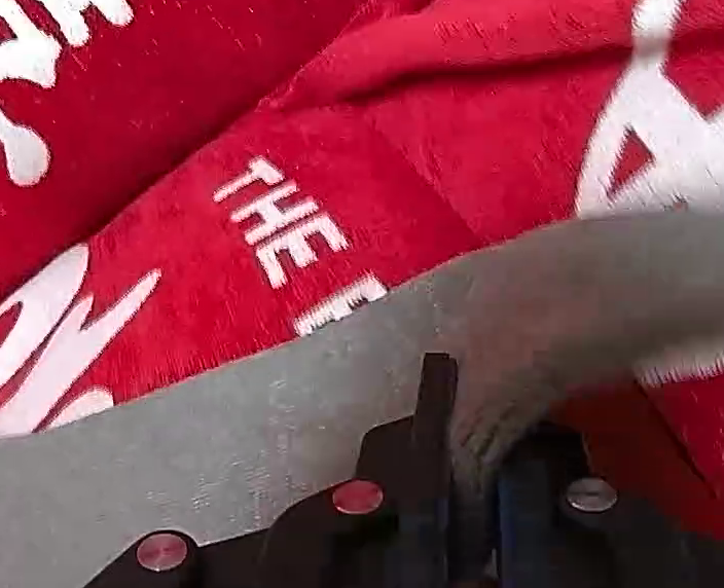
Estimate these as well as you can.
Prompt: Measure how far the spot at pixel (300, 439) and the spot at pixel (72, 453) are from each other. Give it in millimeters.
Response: About 108 millimeters.

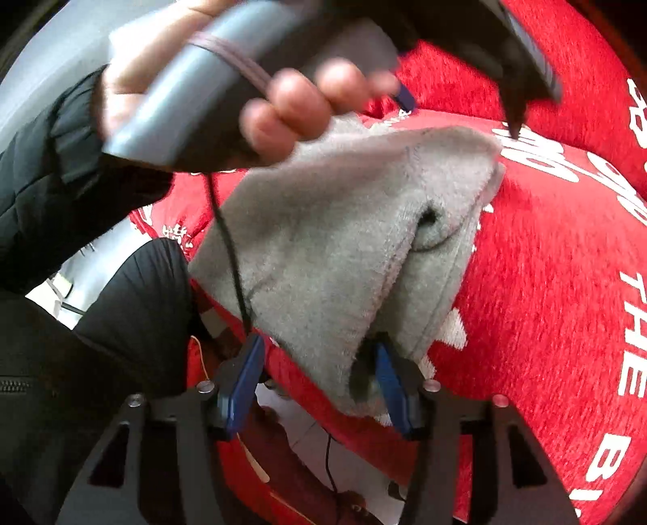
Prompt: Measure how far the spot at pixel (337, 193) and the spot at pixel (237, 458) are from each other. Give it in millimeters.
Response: About 284 millimeters.

